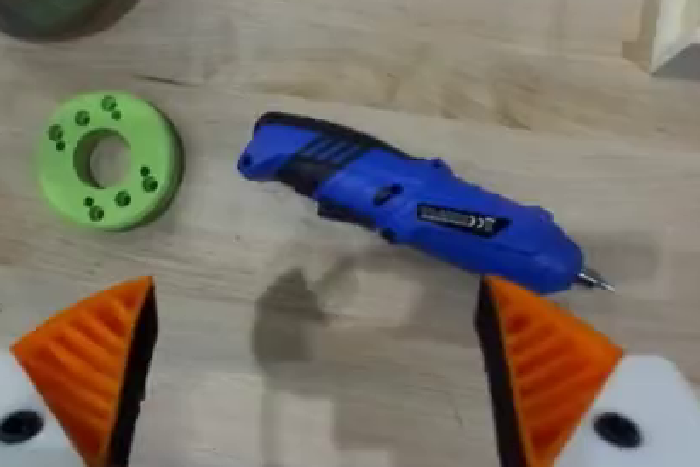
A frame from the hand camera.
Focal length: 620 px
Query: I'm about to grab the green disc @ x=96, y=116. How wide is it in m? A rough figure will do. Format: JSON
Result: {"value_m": 0.09}
